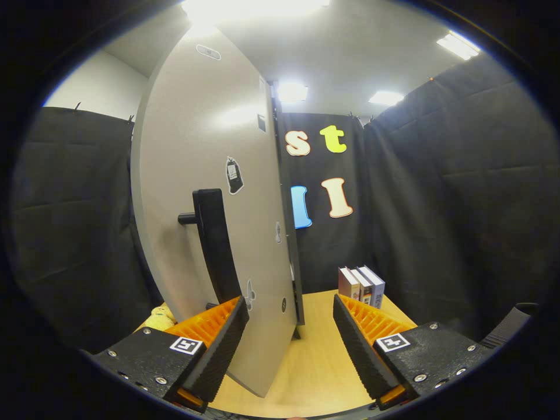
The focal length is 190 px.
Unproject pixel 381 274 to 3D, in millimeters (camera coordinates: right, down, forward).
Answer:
(681, 495, 1088)

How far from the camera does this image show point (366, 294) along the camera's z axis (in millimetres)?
510

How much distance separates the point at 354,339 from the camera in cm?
8.0

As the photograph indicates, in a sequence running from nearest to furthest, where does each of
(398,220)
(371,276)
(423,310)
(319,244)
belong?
(371,276), (423,310), (398,220), (319,244)

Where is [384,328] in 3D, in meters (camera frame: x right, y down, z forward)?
(0.060, 0.080, 0.079)

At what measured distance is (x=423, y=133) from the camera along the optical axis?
713 mm

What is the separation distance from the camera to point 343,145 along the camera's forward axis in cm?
135.3

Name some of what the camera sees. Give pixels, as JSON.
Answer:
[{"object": "grey cabinet door", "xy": [193, 175]}, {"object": "light wooden table", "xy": [316, 361]}]

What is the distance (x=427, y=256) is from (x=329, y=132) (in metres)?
1.21

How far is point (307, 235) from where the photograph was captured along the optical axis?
1.21 m

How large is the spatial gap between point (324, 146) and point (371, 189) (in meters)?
0.50

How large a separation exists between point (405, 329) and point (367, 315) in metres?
0.03

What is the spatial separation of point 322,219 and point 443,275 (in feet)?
2.80

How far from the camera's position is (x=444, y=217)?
0.68 metres

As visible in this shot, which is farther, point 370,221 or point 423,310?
point 370,221

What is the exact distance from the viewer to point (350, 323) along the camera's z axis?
0.09 metres

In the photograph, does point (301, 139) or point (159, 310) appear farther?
point (301, 139)

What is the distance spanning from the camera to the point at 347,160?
1.33 m
